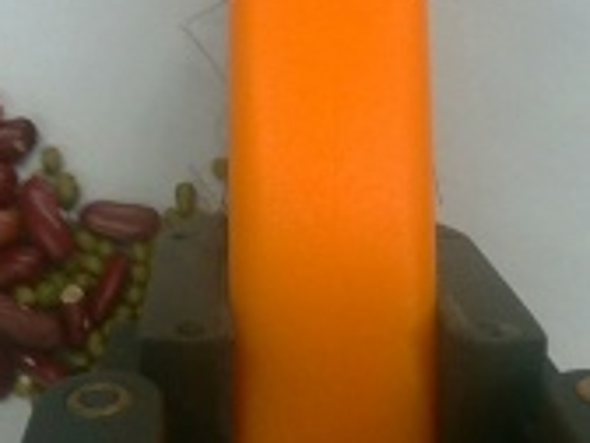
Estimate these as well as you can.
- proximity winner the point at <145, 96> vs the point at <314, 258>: The point at <314, 258>.
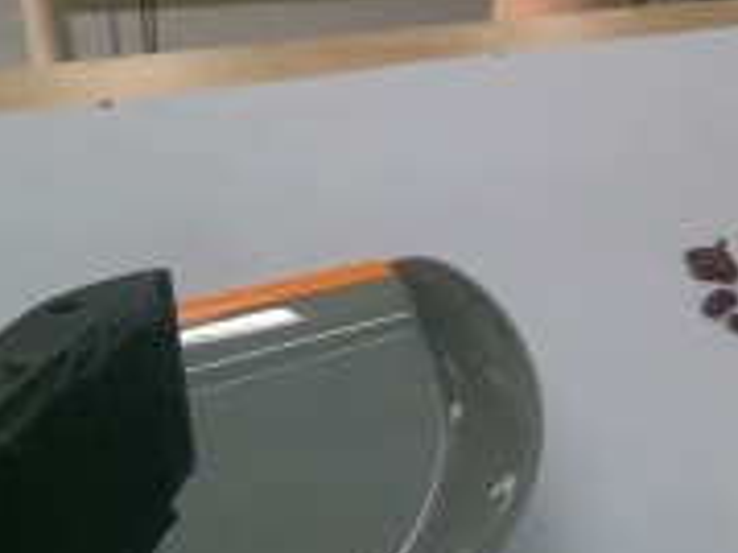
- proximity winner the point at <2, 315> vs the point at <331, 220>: The point at <2, 315>.
